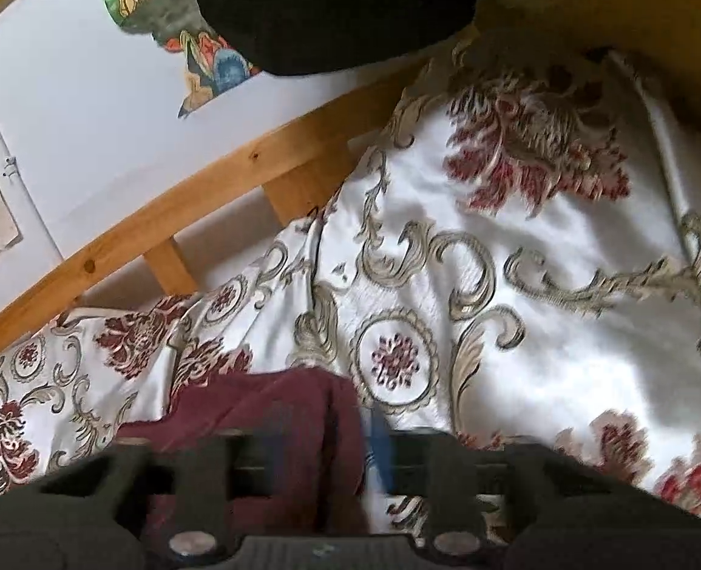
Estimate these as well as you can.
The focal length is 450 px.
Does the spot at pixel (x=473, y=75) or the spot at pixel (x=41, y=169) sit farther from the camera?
The spot at pixel (x=41, y=169).
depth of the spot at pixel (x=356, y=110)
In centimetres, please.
51.8 centimeters.
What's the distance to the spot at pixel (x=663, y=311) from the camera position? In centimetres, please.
17.2 centimeters.
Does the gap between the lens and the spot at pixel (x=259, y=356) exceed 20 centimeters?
Yes.
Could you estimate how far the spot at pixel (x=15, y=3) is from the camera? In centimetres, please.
47.5 centimeters.
